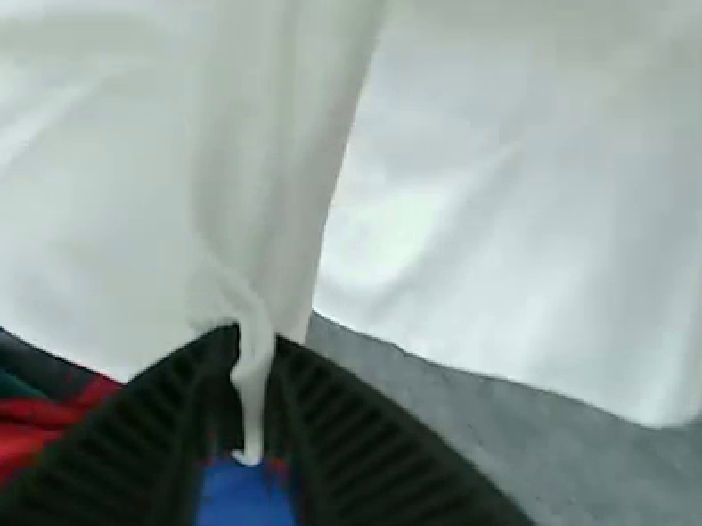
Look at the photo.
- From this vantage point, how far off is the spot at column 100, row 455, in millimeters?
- The depth is 98 mm.
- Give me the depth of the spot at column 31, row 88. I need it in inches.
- I'd say 8.7 in.
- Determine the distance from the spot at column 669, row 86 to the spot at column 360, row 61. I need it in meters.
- I'd say 0.082 m.
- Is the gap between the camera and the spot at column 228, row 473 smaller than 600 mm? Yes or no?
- yes
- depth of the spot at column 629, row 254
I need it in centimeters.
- I'd estimate 23.4 cm.
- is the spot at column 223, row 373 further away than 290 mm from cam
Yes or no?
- no
